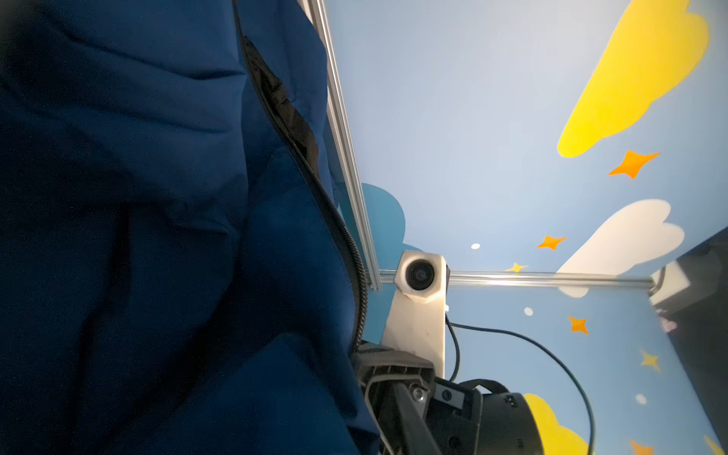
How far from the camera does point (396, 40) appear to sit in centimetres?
38.9

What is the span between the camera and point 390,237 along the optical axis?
0.80 meters

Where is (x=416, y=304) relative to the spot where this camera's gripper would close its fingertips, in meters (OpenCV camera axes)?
(0.041, -0.016, 0.081)

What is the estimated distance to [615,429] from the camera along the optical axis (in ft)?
2.10

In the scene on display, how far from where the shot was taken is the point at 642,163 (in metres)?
0.49

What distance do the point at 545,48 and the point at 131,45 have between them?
495mm

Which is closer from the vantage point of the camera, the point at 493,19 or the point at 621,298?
the point at 493,19

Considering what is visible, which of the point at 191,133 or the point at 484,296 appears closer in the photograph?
the point at 191,133

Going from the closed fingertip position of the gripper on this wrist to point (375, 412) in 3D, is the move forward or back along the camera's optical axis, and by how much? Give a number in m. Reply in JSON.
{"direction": "back", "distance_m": 0.017}

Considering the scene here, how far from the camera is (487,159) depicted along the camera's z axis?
1.757ft

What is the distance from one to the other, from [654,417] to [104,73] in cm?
110.1

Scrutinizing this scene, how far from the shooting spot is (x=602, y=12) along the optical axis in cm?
33.5

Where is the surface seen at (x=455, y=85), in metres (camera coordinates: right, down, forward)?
(0.164, -0.260, 0.428)

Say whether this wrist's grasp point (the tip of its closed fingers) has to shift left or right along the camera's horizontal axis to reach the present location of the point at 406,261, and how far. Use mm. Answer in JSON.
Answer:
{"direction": "right", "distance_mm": 34}

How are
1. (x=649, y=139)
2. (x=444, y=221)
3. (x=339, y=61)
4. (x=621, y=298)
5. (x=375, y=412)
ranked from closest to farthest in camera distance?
(x=375, y=412)
(x=339, y=61)
(x=649, y=139)
(x=444, y=221)
(x=621, y=298)

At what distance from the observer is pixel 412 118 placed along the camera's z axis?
19.12 inches

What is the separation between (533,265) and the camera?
822 mm

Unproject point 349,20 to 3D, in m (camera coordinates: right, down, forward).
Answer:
(-0.013, -0.319, 0.378)

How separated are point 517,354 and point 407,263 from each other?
785 millimetres

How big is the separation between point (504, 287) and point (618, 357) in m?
0.32

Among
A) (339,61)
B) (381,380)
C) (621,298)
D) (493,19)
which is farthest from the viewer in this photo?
(621,298)

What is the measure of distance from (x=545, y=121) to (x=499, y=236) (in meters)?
0.34

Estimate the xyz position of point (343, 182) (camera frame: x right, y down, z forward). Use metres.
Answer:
(-0.036, -0.150, 0.608)

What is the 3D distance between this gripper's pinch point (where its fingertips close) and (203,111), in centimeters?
14.2

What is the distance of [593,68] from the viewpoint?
0.39m

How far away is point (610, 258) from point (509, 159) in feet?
1.66

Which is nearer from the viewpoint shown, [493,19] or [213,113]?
[213,113]
